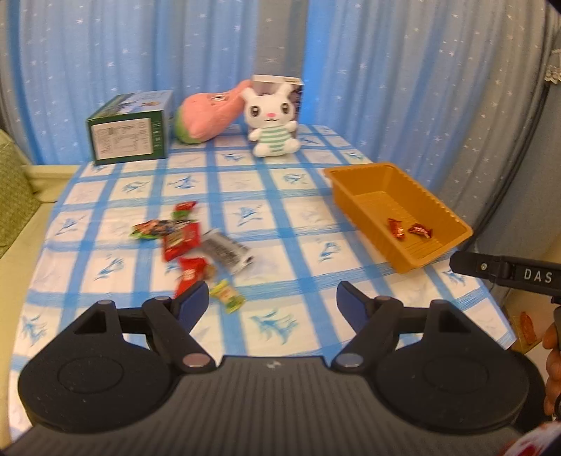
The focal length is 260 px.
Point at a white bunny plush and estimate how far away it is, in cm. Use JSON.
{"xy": [269, 114], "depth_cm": 59.3}
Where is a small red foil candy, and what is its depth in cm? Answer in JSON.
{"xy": [394, 223], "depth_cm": 47.4}
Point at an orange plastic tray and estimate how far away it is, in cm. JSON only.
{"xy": [372, 193], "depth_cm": 58.2}
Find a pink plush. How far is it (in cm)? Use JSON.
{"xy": [203, 114], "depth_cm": 61.9}
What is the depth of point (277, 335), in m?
0.307
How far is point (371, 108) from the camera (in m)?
0.866
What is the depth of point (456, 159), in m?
1.023
